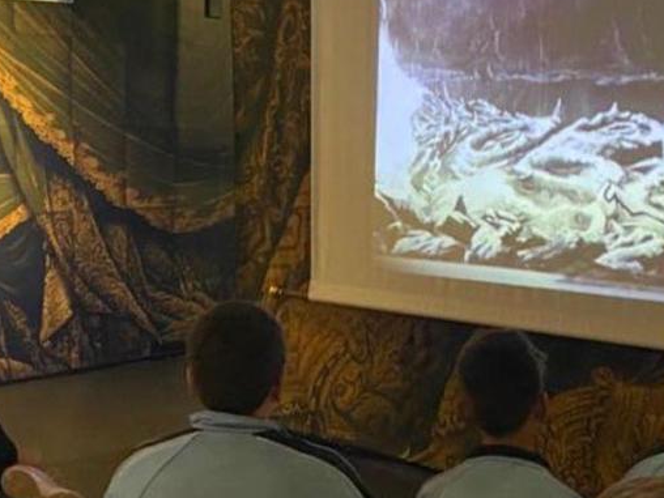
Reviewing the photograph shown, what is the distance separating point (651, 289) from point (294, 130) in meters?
1.96

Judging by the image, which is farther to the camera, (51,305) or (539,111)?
(51,305)

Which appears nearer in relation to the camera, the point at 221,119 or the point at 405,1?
the point at 405,1

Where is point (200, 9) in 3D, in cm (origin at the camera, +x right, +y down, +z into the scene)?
(-83, -152, 732)

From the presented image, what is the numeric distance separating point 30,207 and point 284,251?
76.7 inches

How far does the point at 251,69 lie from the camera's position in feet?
18.4

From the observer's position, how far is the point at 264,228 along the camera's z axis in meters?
5.64

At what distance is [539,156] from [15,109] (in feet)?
11.2

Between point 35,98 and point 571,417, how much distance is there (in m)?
3.72

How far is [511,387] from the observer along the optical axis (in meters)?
2.07

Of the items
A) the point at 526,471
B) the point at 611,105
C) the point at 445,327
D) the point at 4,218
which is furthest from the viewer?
the point at 4,218

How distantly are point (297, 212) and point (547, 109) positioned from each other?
4.86ft

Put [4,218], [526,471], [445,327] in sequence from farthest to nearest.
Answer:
[4,218], [445,327], [526,471]

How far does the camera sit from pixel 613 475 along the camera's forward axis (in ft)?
14.7

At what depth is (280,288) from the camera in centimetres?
558

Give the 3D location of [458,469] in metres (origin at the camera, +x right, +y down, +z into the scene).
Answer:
(0.22, 0.39, 2.04)

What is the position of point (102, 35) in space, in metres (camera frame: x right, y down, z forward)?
(-1.38, -1.28, 6.92)

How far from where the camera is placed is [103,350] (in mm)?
7188

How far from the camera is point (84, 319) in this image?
23.2 feet

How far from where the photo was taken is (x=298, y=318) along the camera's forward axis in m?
5.53

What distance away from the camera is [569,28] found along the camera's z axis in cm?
434

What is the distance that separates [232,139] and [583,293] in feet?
12.1
